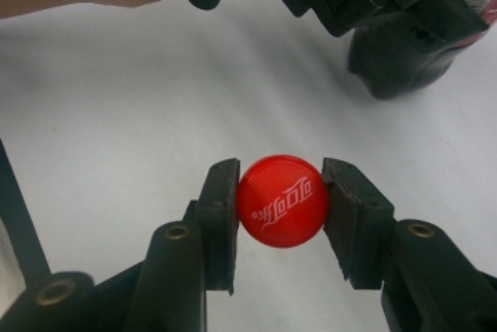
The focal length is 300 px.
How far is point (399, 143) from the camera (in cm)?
19.7
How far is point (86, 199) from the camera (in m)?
0.202
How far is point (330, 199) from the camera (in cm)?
9.2
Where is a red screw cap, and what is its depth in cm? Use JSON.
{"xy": [280, 201], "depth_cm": 8.9}
